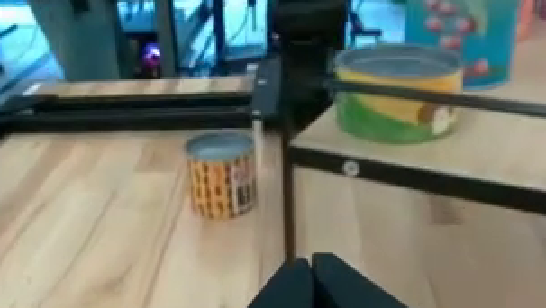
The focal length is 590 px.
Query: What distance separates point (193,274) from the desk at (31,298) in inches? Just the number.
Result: 4.7
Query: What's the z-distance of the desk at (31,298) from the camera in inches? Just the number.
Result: 16.2
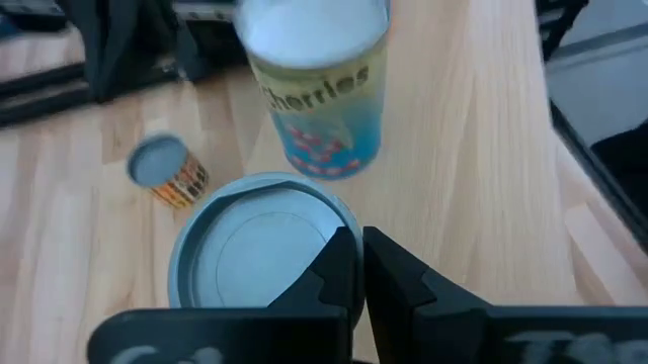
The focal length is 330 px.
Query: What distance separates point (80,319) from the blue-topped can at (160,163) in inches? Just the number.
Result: 6.9
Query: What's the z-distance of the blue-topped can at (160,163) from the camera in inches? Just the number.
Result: 13.0
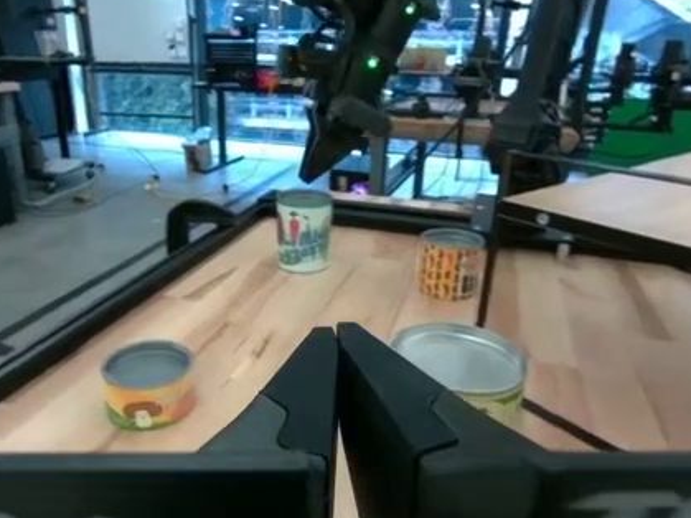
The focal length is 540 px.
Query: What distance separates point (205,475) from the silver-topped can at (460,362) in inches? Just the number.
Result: 10.0
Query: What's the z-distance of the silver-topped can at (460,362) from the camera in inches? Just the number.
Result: 10.9
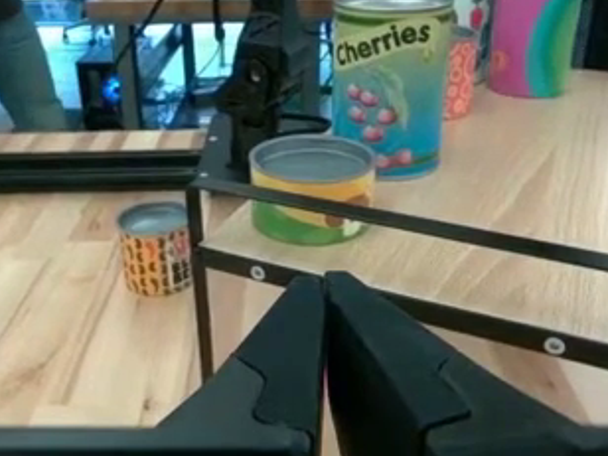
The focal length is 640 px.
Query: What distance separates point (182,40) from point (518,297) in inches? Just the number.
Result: 111.7
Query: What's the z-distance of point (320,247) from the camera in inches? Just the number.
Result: 12.1
